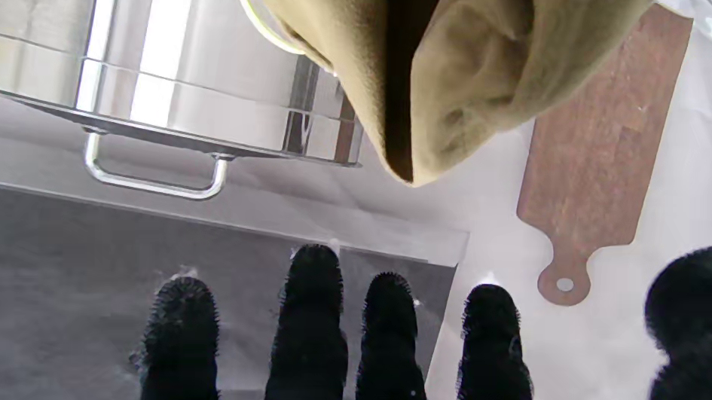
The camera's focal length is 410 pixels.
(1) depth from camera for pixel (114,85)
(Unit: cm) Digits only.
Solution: 29.6
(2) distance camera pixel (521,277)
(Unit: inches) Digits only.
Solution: 14.7
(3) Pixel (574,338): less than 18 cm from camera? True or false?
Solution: False.
